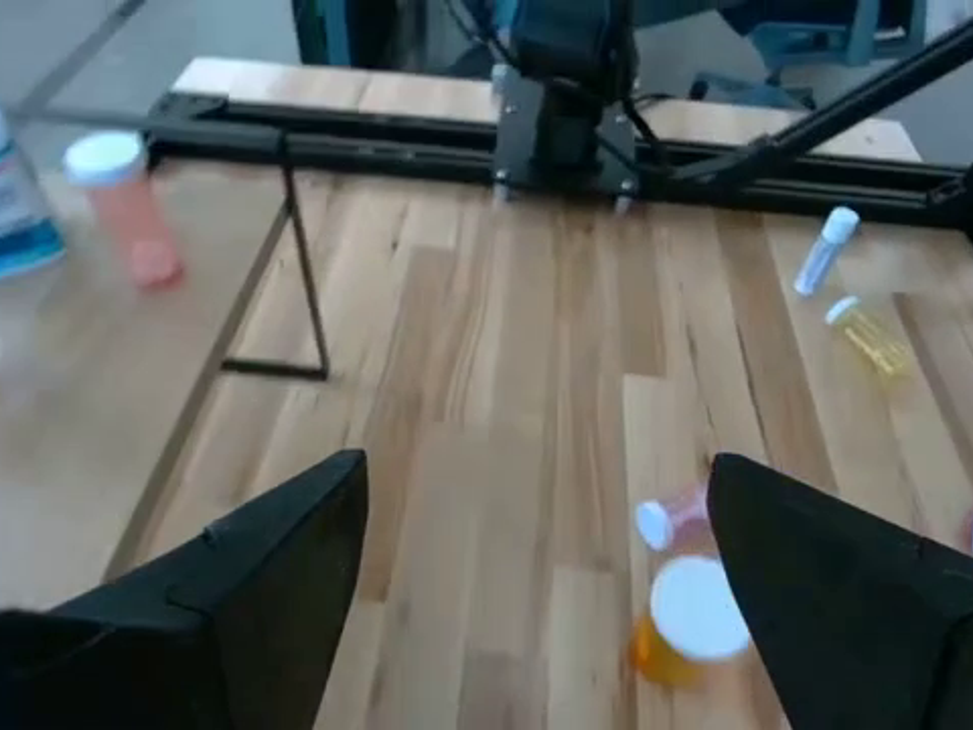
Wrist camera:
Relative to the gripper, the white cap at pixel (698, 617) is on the right.
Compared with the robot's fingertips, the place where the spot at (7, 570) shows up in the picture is lower.
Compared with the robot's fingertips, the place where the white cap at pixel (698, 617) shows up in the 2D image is lower.
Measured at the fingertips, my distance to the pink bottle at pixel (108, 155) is 24 cm.
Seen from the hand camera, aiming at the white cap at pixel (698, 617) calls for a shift down.
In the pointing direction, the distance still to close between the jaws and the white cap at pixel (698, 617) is 14 cm.
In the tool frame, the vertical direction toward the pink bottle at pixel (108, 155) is up.
